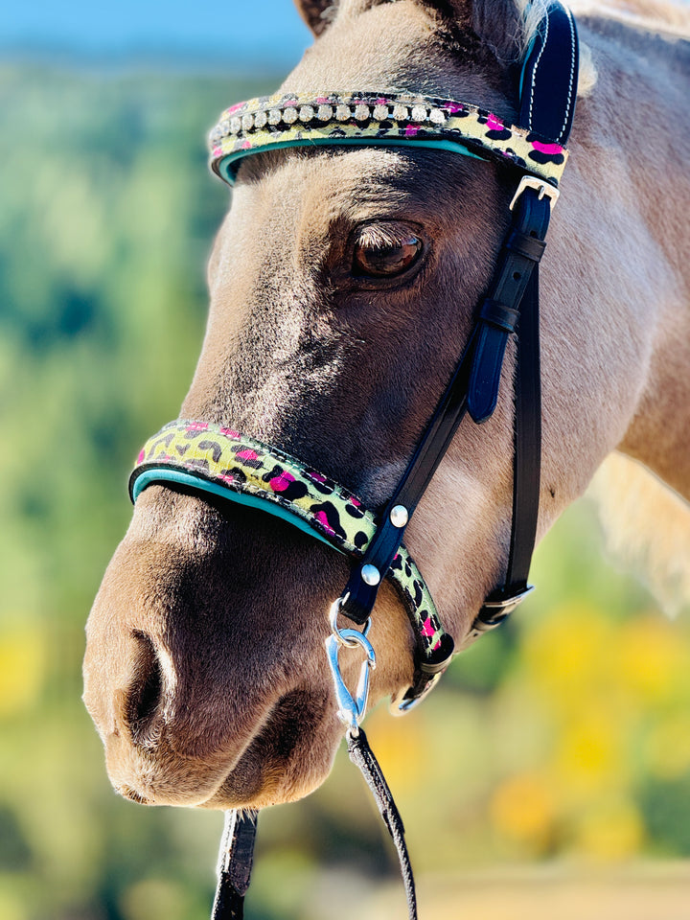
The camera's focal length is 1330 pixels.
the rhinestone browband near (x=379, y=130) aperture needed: 3.3 cm
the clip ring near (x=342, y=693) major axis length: 6.6 cm
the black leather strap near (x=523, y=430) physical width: 1.6 cm
